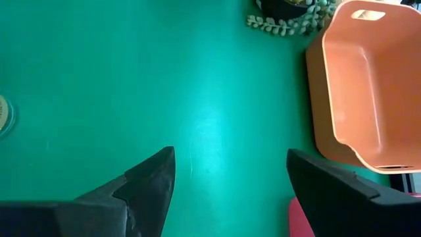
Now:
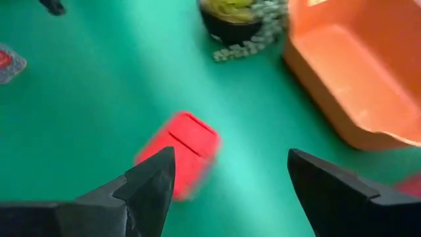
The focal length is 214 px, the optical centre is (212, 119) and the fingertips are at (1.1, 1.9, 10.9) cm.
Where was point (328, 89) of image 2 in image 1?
[327, 94]
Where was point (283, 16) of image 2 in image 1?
[325, 15]
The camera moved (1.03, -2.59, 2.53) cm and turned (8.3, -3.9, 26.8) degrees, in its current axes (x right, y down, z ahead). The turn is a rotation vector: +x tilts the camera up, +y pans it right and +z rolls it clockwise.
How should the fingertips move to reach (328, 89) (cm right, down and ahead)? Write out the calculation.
In image 1: (327, 94)
Lens distortion: small
Without the rotation = (327, 94) rotated by (-8.3, 3.9, -26.8) degrees = (326, 71)
Parallax in y = 71 − 89 = -18 px
Pixels from centre = 71 − 119 = -48 px
Depth = (focal length × move down − pixels from centre × move ahead) / parallax = (214 × (-2.59) − (-48) × 2.53) / (-18) = (-554.26 − (-121.44)) / (-18) = -432.82 / (-18) = 24.0 cm
Right of the camera = (x − centre x) × depth / focal length = (328 − 212) × 24.0 / 214 = 13.0 cm
Down from the camera = (y − centre y) × depth / focal length = (89 − 119) × 24.0 / 214 = -3.4 cm
Offset = (right, down, depth) − fingertips = (13.0, -3.4, 24.0) − (1.1, 1.9, 10.9) = (11.9, -5.3, 13.1) cm
Between the fingers? no
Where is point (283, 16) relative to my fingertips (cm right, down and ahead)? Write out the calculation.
In image 1: (325, 15)
Lens distortion: small
Without the rotation = (325, 15) rotated by (-8.3, 3.9, -26.8) degrees = (284, 7)
Parallax in y = 7 − 16 = -9 px, too small to triangulate
Depth ≈ 27.7 cm
Right of the camera = (x − centre x) × depth / focal length = (283 − 212) × 27.7 / 214 = 9.2 cm
Down from the camera = (y − centre y) × depth / focal length = (16 − 119) × 27.7 / 214 = -13.3 cm
Offset = (right, down, depth) − fingertips = (9.2, -13.3, 27.7) − (1.1, 1.9, 10.9) = (8.1, -15.2, 16.8) cm
Between the fingers? no
